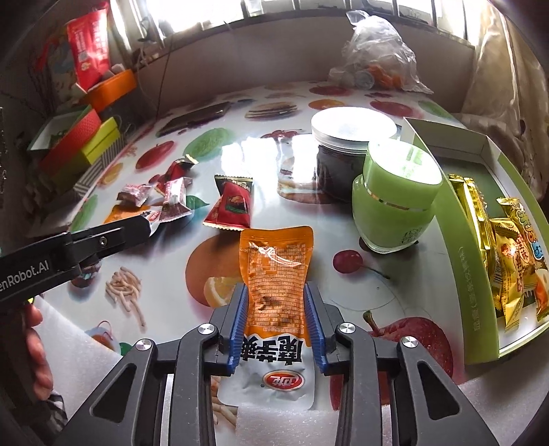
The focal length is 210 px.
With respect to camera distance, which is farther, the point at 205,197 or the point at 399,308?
the point at 205,197

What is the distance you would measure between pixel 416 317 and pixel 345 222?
8.9 cm

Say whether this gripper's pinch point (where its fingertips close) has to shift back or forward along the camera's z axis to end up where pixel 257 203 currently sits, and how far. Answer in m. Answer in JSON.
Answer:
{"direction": "forward", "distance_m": 0.059}

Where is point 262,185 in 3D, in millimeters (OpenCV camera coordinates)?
(-11, -47, 202)

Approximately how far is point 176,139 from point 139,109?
391 mm

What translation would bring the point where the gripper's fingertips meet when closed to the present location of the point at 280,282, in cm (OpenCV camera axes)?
(0.3, -0.6, 0.3)

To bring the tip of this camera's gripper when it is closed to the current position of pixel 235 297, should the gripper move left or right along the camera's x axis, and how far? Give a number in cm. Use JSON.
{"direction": "left", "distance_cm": 2.1}

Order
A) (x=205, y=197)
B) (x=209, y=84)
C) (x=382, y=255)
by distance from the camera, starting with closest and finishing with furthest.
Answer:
(x=382, y=255), (x=205, y=197), (x=209, y=84)

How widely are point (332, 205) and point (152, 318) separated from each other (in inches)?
6.89

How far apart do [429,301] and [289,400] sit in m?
0.108

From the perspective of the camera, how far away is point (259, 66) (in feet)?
1.470

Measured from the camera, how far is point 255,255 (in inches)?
5.80

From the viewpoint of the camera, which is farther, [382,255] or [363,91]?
[363,91]

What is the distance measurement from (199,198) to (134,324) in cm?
14.1

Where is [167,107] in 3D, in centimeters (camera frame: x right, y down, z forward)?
(-33.5, -39.8, 52.1)

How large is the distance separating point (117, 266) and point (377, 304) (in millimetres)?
239

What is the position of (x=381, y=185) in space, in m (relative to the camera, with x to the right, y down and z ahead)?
(0.057, -0.026, 0.100)

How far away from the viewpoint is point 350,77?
1.177ft

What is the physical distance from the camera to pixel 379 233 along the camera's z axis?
120 millimetres

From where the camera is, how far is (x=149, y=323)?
0.136 m

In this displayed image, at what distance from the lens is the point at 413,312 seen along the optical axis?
10.7 centimetres

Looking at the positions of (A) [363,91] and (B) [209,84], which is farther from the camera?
(B) [209,84]

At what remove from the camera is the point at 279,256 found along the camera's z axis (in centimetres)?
14.5

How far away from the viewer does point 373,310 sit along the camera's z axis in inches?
4.55

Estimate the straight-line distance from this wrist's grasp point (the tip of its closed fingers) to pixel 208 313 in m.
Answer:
0.050

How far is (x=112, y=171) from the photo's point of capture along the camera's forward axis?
338mm

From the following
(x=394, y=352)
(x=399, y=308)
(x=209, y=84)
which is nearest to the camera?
(x=394, y=352)
